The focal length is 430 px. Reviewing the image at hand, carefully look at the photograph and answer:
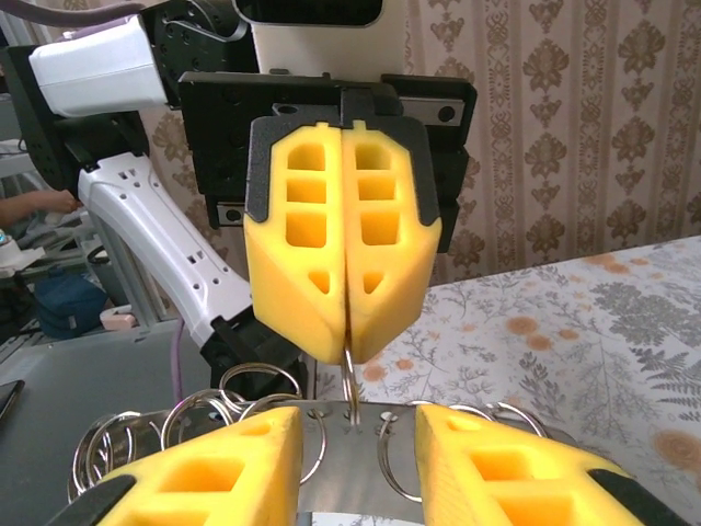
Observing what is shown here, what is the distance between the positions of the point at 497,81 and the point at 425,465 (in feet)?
2.179

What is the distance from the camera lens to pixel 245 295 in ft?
1.347

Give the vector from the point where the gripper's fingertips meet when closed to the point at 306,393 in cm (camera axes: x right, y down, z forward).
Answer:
(-5.6, 11.5, 39.7)

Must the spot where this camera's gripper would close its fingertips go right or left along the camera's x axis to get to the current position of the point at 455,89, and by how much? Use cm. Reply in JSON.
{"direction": "right", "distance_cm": 3.5}

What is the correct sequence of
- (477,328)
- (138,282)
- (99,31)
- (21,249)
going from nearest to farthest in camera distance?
(99,31) → (477,328) → (138,282) → (21,249)

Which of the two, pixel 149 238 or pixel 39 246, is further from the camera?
pixel 39 246

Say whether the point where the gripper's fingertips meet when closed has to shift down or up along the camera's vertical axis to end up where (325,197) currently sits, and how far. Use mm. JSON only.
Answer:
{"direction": "up", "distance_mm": 53}

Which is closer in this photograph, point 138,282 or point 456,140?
point 456,140

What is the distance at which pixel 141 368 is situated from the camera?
621 mm

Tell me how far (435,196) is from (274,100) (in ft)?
0.209

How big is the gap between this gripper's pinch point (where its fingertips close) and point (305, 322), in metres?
0.027

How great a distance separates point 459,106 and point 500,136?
1.860ft

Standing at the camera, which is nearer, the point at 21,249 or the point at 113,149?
the point at 113,149

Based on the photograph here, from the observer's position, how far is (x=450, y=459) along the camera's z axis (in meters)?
0.067

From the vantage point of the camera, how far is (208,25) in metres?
0.221

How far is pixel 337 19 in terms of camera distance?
0.128 m

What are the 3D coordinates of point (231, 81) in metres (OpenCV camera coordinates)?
(-0.038, -0.057, 0.134)

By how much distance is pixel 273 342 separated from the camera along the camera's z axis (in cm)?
39.7

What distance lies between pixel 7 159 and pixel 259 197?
2.533 feet

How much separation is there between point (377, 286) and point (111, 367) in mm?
669

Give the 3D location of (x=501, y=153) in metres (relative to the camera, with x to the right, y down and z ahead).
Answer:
(0.235, -0.173, 0.680)

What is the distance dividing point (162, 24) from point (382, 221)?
21.3cm

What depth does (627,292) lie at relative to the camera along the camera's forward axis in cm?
57.4

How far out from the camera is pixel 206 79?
13.3 centimetres

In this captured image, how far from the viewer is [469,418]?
0.266ft

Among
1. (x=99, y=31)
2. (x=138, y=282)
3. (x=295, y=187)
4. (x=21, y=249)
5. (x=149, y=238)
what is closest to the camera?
(x=295, y=187)

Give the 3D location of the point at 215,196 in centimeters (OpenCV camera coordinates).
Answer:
(-5.4, -2.6, 16.6)
